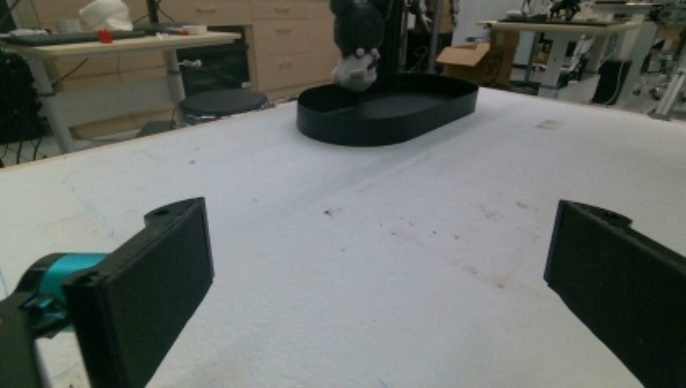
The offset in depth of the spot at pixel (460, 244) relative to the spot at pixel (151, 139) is -0.157 metres.
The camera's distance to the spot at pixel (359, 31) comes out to 0.409 metres.
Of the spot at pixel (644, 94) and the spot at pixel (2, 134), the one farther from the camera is the spot at pixel (644, 94).
